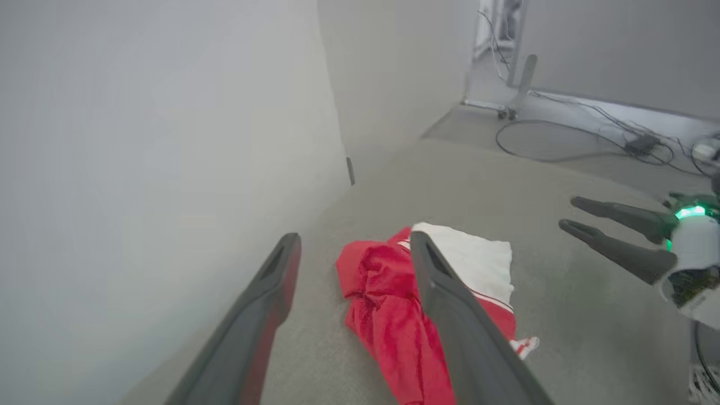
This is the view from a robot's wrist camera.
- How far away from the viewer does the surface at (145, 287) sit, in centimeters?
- 41.4cm or so.
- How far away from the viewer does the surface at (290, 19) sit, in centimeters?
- 44.6cm or so.
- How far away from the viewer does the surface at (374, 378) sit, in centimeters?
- 27.8cm or so.
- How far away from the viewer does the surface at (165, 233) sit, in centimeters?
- 41.0cm or so.
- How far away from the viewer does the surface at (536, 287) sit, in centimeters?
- 33.5cm or so.
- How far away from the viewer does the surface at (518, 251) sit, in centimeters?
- 37.2cm or so.
